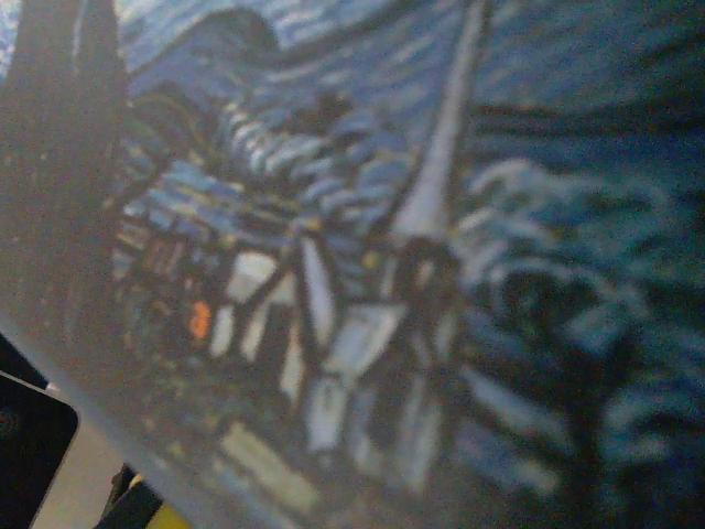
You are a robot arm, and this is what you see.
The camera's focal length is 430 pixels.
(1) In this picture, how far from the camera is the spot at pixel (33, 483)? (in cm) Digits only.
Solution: 12.3
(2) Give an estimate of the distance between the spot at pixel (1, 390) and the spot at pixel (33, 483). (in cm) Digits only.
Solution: 2.8
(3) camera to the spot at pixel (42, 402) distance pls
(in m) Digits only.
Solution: 0.127
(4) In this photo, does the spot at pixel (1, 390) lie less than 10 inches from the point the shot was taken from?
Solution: Yes.
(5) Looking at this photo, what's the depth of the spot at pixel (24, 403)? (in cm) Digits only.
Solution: 12.5
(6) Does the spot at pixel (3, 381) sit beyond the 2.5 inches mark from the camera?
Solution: Yes.
